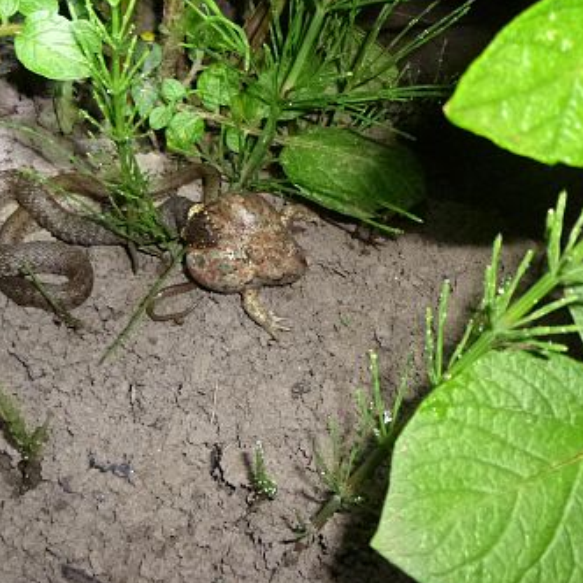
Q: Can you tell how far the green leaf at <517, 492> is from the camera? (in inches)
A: 12.3 inches.
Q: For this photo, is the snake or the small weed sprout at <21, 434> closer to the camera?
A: The small weed sprout.
